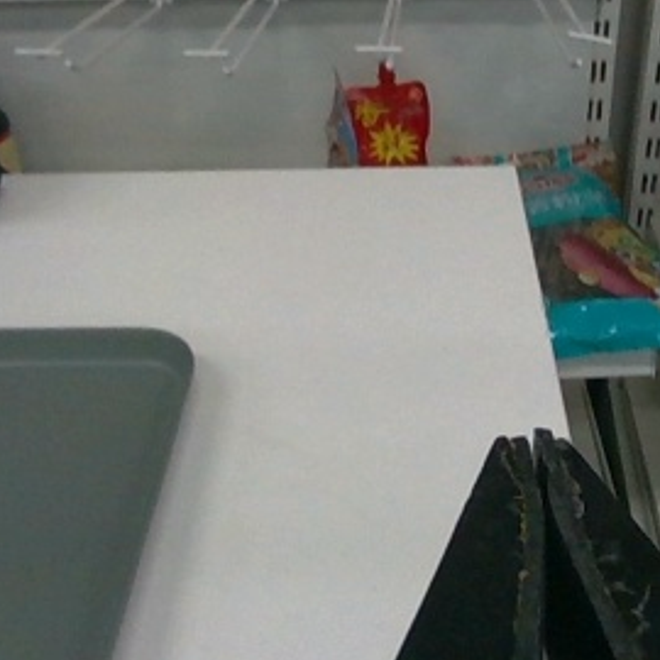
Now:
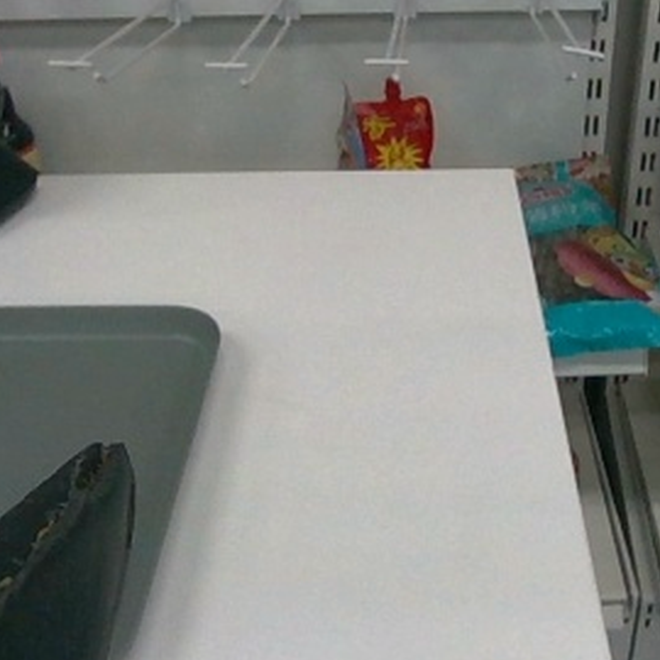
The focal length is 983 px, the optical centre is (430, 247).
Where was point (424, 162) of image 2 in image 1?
[420, 151]
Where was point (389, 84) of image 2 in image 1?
[383, 70]
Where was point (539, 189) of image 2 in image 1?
[540, 178]
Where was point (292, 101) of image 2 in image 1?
[280, 86]
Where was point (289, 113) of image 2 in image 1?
[278, 98]
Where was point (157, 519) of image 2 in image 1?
[120, 581]
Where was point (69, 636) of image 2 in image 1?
on the gripper
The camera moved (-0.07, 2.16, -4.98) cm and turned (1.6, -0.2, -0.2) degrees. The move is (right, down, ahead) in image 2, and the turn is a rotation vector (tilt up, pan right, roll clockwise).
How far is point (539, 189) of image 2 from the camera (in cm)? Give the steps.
Same point in image 1: (540, 178)
Lens distortion: small
Without the rotation = (540, 178) rotated by (-1.6, 0.2, 0.2) degrees = (543, 206)
Shift in y = 206 - 189 = 17 px
Pixels from centre = 206 - 247 = -41 px
Depth = (focal length * move down - pixels from centre * move ahead) / shift = (983 * 2.16 - (-41) * (-4.98)) / 17 = (2123.28 - 204.18) / 17 = 1919.1 / 17 = 112.9 cm
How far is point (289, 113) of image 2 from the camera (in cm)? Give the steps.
Same point in image 1: (278, 98)
Lens distortion: small
Without the rotation = (278, 98) rotated by (-1.6, 0.2, 0.2) degrees = (283, 126)
Shift in y = 126 - 113 = 13 px
Pixels from centre = 126 - 247 = -121 px
Depth = (focal length * move down - pixels from centre * move ahead) / shift = (983 * 2.16 - (-121) * (-4.98)) / 13 = (2123.28 - 602.58) / 13 = 1520.7 / 13 = 117.0 cm
